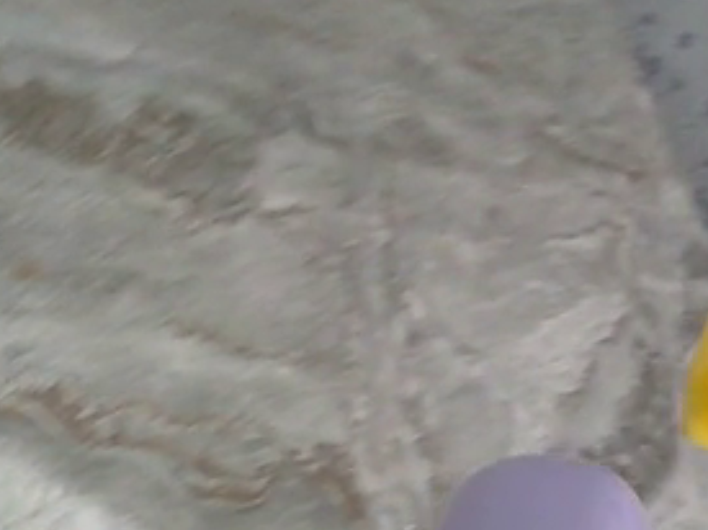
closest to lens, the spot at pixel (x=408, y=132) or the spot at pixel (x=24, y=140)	the spot at pixel (x=24, y=140)
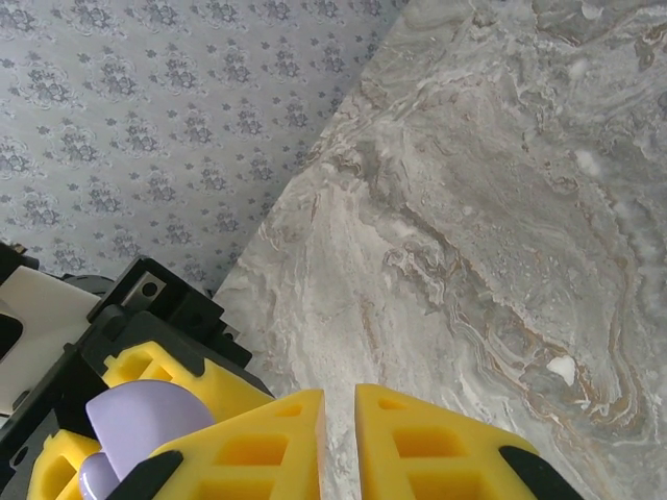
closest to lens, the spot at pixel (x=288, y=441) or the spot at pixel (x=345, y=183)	the spot at pixel (x=288, y=441)
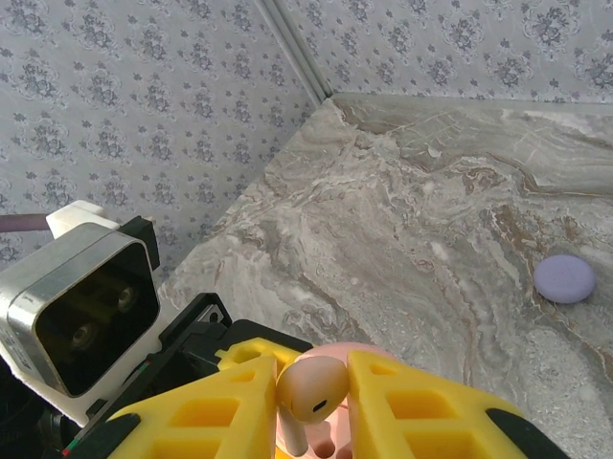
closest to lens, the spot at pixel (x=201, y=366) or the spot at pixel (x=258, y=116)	the spot at pixel (x=201, y=366)
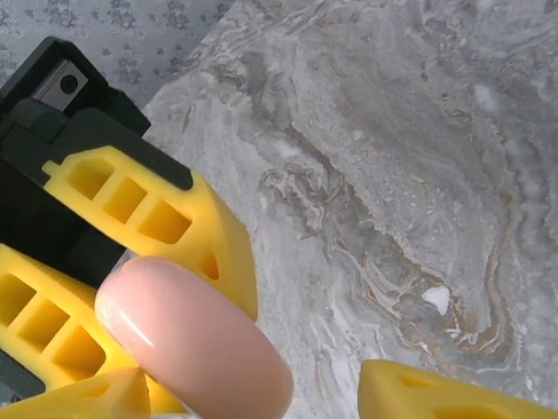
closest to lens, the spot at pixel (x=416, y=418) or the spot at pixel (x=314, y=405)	the spot at pixel (x=416, y=418)
